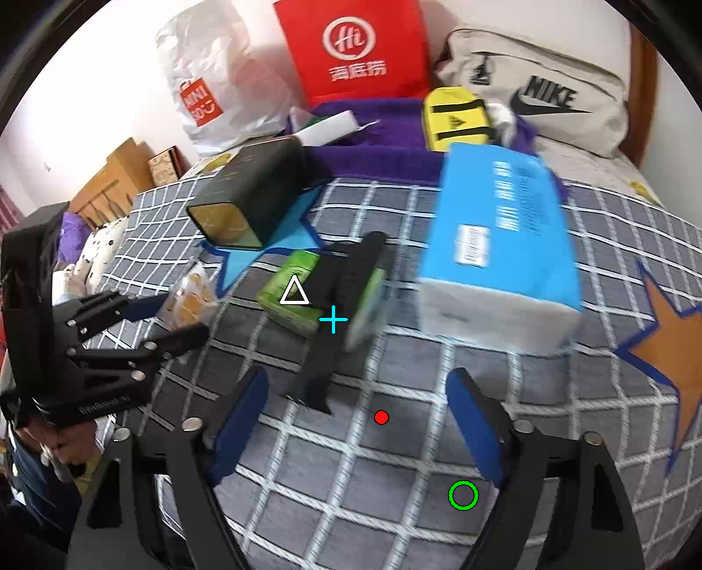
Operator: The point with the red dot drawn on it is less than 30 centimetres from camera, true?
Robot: Yes.
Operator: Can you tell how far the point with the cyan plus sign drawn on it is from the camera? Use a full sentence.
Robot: The camera is separated from the point with the cyan plus sign drawn on it by 15.5 centimetres.
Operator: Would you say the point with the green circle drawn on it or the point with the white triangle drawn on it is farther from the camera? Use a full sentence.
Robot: Given the point with the green circle drawn on it and the point with the white triangle drawn on it, the farther one from the lens is the point with the white triangle drawn on it.
